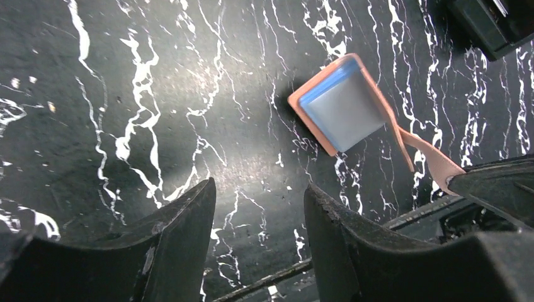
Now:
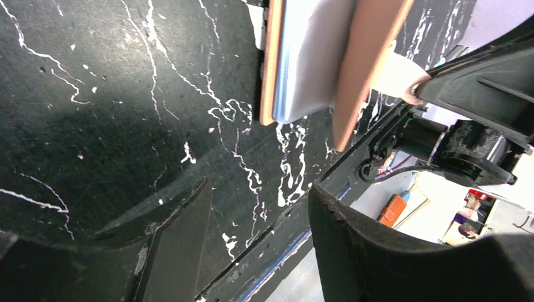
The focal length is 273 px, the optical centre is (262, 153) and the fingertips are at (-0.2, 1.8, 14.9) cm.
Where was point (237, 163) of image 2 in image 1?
[307, 178]
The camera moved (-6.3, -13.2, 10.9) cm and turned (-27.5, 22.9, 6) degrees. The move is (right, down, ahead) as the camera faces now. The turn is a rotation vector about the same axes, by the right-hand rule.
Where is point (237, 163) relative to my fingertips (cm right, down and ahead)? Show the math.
In image 1: (307, 178)
Lens distortion: small
Without the rotation = (307, 178) rotated by (27.5, -22.9, -6) degrees = (188, 40)
Shift in y = 40 - 163 = -123 px
Pixels from centre = 40 - 153 = -113 px
Depth = (focal length × move down - pixels from centre × move ahead) / shift = (273 × (-13.2) - (-113) × 10.9) / (-123) = (-3603.6 - (-1231.7)) / (-123) = -2371.9 / (-123) = 19.3 cm
Right of the camera = (x - centre x) × depth / focal length = (237 - 262) × 19.3 / 273 = -1.8 cm
Down from the camera = (y - centre y) × depth / focal length = (163 - 153) × 19.3 / 273 = 0.7 cm
Offset = (right, down, depth) - fingertips = (-1.8, 0.7, 19.3) - (-0.2, 1.8, 14.9) = (-1.6, -1.1, 4.4) cm
If I closed now, would that point be between the fingertips? no
